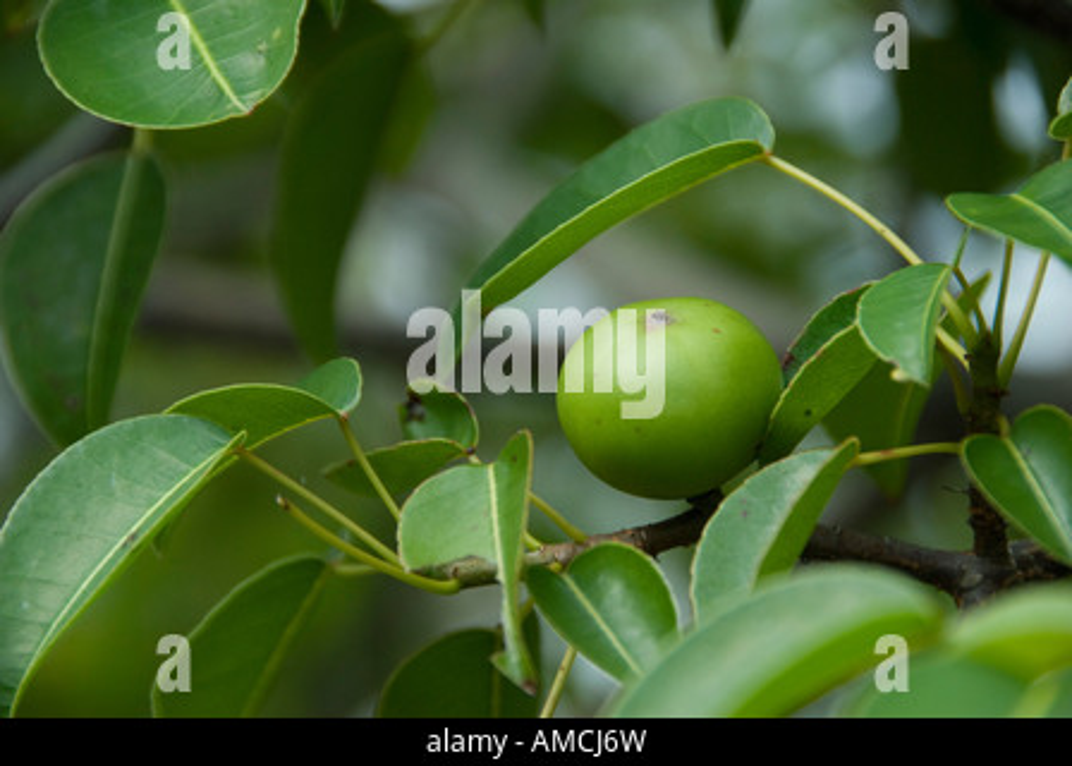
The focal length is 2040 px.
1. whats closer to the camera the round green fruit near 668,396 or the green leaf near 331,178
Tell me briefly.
The round green fruit, it seems.
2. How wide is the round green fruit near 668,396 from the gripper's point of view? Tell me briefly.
3.4 cm wide.
